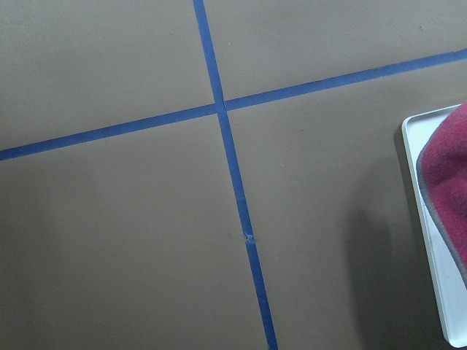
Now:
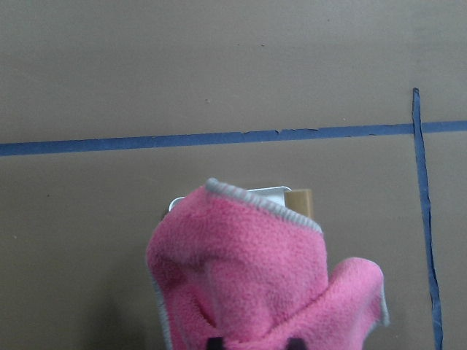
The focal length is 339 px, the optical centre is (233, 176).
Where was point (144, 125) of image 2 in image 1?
[370, 59]
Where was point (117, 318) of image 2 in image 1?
[368, 219]
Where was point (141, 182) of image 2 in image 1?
[373, 108]
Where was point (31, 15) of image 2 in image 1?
out of view
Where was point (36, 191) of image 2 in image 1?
[292, 127]
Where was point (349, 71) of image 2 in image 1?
out of view
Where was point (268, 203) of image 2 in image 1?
out of view
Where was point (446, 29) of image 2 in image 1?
out of view
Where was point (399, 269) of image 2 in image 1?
out of view
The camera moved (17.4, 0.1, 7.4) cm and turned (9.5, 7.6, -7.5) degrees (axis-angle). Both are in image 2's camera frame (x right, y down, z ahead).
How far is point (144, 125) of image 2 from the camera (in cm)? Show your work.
Same point in image 1: (370, 59)
Lens distortion: small
With the camera's turn undone = (370, 59) rotated by (-9.5, -7.6, 7.5) degrees = (325, 137)
Shift in x = 325 - 144 = 181 px
Pixels from centre = 325 - 233 = 92 px
Depth = (focal length * move right - pixels from centre * move ahead) / shift = (339 * 17.4 - 92 * 7.4) / 181 = (5898.6 - 680.8) / 181 = 5217.8 / 181 = 28.8 cm
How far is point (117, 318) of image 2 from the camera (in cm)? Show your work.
Same point in image 1: (368, 219)
Lens distortion: small
With the camera's turn undone = (368, 219) rotated by (-9.5, -7.6, 7.5) degrees = (312, 289)
Shift in x = 312 - 117 = 195 px
Pixels from centre = 312 - 233 = 79 px
Depth = (focal length * move right - pixels from centre * move ahead) / shift = (339 * 17.4 - 79 * 7.4) / 195 = (5898.6 - 584.6) / 195 = 5314 / 195 = 27.3 cm
